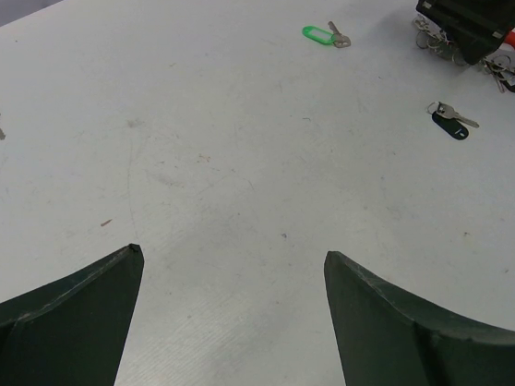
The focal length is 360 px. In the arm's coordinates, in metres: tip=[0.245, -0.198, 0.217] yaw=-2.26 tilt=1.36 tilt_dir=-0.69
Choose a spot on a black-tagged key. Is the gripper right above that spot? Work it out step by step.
Black-tagged key: at (453, 127)
Going straight down, the gripper lands at: (235, 335)
Offset right in the picture ~ 0.255 m
Offset up in the picture ~ 0.240 m
Picture right, in the arm's axes = (cos(yaw), sin(yaw)) = (cos(-2.26), sin(-2.26)) = (-0.636, -0.772)
Picture up, in the arm's axes = (-sin(yaw), cos(yaw)) = (0.772, -0.636)
Move = offset right * picture right + offset up * picture up = 0.255 * (-0.636, -0.772) + 0.240 * (0.772, -0.636) = (0.023, -0.350) m
New position = tip + move = (0.245, -0.198) + (0.023, -0.350) = (0.268, -0.548) m
Distance to move = sqrt(0.023**2 + (-0.350)**2) = 0.351 m
Lined up (within 0.02 m)? 0.351 >= 0.02, so no
